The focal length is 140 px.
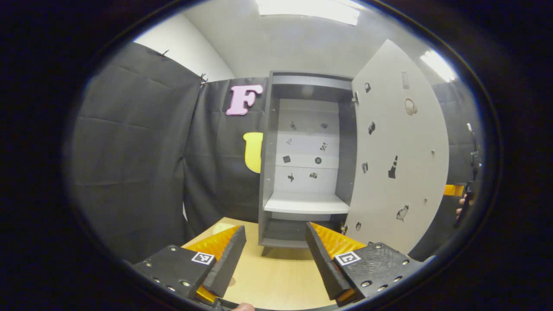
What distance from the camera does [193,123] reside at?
1.092 metres

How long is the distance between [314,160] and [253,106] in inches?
29.73

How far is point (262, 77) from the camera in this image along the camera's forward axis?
117.9cm

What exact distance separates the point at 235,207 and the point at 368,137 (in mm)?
1049

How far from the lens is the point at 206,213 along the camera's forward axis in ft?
3.340

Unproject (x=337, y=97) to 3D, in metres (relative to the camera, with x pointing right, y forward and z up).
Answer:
(0.363, 0.679, 0.401)

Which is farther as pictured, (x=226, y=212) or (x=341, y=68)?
(x=341, y=68)

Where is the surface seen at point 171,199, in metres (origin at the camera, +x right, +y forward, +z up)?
(-0.833, 0.835, -0.378)

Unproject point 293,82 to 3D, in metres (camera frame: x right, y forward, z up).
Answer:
(0.089, 0.558, 0.404)

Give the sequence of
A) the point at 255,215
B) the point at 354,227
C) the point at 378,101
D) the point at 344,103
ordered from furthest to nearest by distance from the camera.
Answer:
the point at 255,215
the point at 344,103
the point at 354,227
the point at 378,101

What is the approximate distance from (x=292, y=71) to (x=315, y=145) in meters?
0.506

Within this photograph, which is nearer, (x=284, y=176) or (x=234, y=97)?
(x=284, y=176)

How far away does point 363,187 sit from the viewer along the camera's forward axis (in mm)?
413

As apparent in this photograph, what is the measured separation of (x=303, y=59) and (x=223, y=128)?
1.842 meters

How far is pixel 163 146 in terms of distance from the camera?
80.6cm

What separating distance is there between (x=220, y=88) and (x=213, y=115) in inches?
14.47

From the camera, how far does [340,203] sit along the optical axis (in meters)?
0.589

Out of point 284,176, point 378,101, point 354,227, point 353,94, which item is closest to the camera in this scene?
point 378,101

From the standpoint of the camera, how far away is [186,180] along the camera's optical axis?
3.356ft

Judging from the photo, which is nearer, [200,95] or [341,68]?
[200,95]

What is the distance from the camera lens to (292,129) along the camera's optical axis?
2.786ft

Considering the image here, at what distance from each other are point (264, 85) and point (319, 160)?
0.949m

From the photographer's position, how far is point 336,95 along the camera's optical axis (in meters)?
0.636
